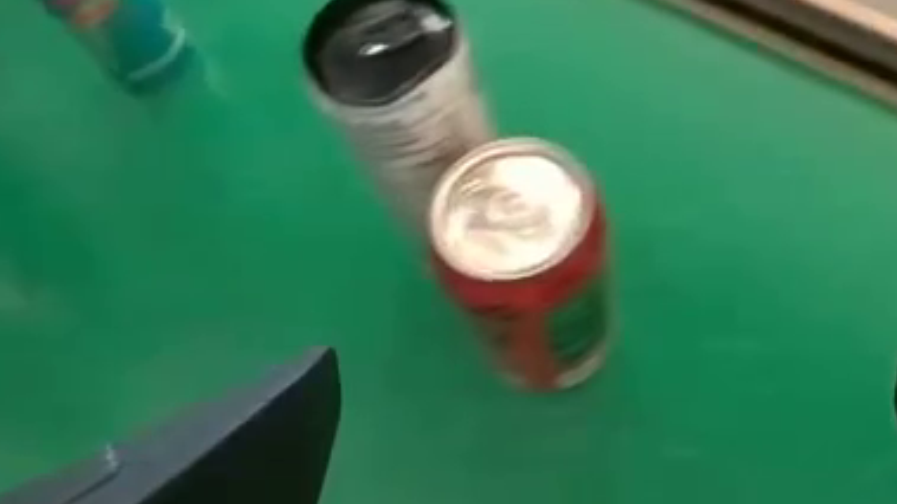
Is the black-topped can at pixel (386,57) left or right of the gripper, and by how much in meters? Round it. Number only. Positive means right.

-0.07

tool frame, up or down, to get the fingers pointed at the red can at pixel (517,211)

down

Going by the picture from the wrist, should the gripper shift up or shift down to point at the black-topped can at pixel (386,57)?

up

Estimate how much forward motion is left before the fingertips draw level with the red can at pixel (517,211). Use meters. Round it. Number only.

0.16

